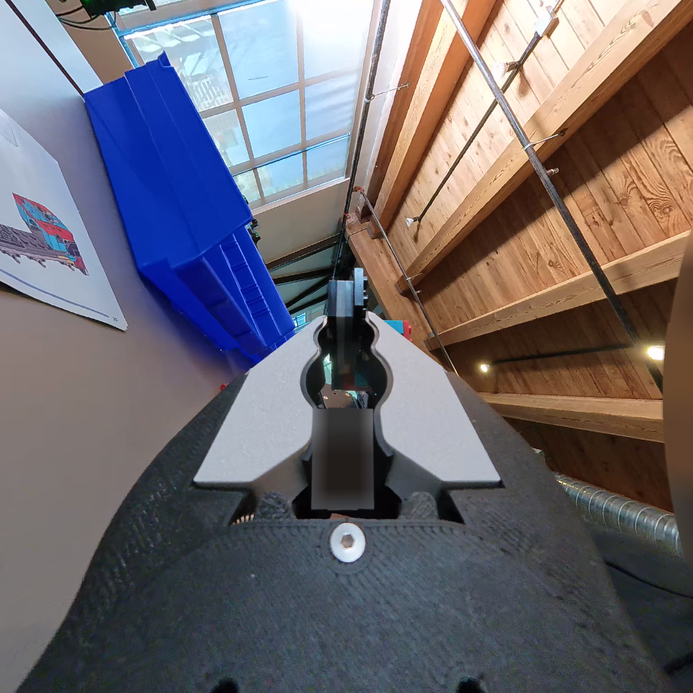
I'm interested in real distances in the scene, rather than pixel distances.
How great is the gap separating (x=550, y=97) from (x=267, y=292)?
262.9 centimetres

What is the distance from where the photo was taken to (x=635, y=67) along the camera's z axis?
1.68 metres

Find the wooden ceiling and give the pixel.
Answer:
(562, 187)

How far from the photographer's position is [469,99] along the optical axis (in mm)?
2830

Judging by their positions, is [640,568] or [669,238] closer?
[640,568]

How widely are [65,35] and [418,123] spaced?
3.63 meters

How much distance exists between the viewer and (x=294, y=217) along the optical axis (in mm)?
4852

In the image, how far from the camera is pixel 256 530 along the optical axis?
52 mm

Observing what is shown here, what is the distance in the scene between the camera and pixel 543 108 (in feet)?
6.57

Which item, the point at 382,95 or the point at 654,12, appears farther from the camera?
the point at 382,95

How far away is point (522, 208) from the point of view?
9.247 feet

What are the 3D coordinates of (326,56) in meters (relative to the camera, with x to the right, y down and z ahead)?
(-0.194, -2.760, 2.763)

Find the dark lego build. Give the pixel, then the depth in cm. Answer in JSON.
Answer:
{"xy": [347, 300], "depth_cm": 12.2}

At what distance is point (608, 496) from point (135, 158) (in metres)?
3.49

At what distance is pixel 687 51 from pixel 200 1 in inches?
118.51

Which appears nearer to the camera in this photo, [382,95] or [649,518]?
[649,518]

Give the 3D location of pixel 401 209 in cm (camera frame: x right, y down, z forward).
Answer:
(90.2, -223.8, 476.3)

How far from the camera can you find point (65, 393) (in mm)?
115

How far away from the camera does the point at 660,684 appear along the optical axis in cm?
4.0
